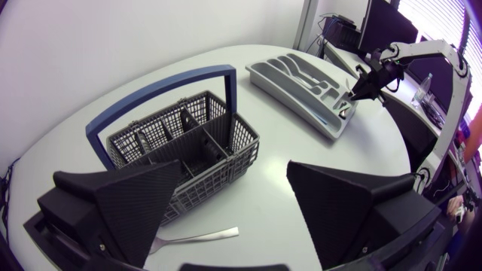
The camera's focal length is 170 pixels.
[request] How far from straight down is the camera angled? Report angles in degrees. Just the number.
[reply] 39
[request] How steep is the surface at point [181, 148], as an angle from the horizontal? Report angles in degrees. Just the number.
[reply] 86
